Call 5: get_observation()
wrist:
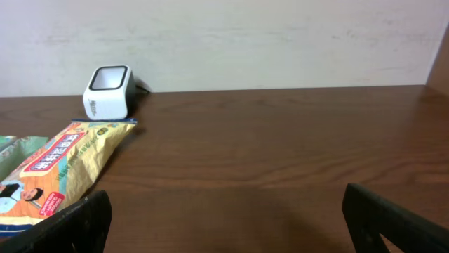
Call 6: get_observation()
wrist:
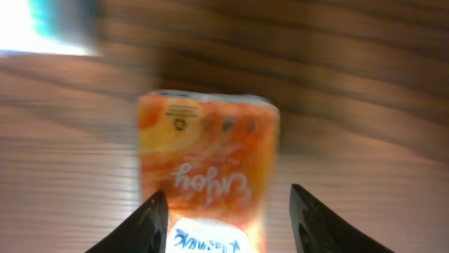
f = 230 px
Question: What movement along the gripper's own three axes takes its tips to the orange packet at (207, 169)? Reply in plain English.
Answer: Travel 0.6 cm left, 1.4 cm up and 0.8 cm forward.

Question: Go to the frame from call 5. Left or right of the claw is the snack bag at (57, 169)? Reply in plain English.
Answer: I'm going with left.

